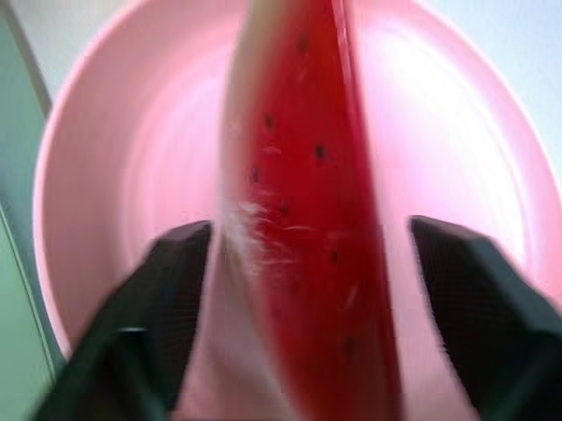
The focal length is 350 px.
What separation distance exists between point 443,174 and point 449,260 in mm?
95

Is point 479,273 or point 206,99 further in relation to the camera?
point 206,99

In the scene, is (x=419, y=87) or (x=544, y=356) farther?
(x=419, y=87)

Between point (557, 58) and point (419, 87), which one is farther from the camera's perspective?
point (557, 58)

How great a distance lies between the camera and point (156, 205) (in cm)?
11.5

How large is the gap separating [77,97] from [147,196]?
0.035 m

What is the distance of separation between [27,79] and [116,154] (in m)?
0.044

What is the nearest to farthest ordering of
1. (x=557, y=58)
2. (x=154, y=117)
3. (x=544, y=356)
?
1. (x=544, y=356)
2. (x=154, y=117)
3. (x=557, y=58)

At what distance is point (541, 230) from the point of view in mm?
158

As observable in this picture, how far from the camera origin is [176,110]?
125mm

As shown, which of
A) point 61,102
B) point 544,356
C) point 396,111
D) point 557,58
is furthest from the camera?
point 557,58

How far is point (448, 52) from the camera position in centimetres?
17.0

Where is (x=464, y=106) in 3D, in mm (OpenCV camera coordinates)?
(94, -52, 172)

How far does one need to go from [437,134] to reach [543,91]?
4.02 inches

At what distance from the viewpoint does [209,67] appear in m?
0.133

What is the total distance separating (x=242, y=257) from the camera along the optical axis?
0.096m

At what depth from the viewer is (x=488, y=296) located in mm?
68

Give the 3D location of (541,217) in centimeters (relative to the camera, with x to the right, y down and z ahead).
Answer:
(12.4, 0.3, 16.0)

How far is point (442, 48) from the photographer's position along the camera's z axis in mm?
170

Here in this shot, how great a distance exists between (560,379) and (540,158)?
5.61 inches

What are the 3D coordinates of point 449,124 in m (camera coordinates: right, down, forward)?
(0.086, -0.042, 0.171)

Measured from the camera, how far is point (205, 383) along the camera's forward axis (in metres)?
0.095

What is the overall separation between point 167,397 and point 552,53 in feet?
0.948
